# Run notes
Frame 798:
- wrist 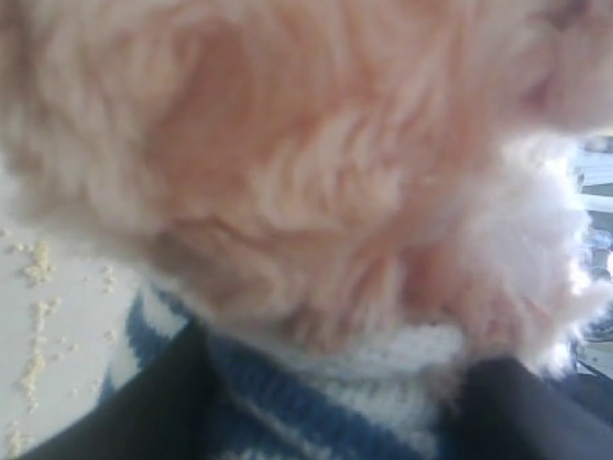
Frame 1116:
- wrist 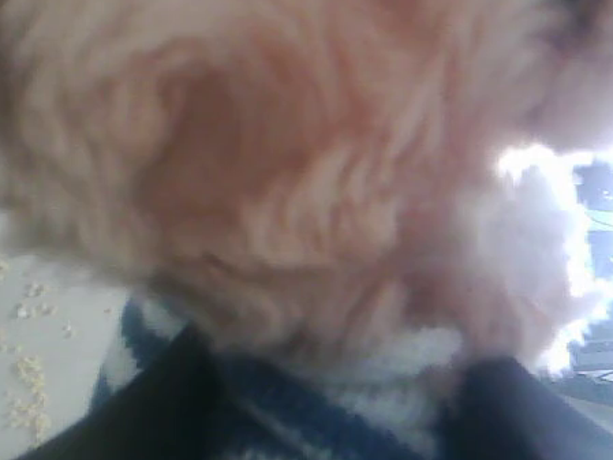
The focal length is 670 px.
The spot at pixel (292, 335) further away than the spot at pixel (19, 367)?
no
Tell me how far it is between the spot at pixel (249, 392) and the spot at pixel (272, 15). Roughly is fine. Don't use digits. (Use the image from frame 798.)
forty-nine millimetres
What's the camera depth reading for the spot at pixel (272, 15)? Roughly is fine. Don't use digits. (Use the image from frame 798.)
seventy-four millimetres
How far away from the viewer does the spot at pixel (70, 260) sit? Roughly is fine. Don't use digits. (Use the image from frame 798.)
one hundred ninety-one millimetres
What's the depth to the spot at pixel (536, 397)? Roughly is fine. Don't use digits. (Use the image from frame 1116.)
eighty-three millimetres
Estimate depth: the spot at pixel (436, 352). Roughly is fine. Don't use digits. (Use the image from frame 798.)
eighty-seven millimetres
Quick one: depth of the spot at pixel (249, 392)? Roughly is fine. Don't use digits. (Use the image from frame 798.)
ninety-one millimetres
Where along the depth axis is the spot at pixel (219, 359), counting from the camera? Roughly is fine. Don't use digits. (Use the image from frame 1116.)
ninety-five millimetres
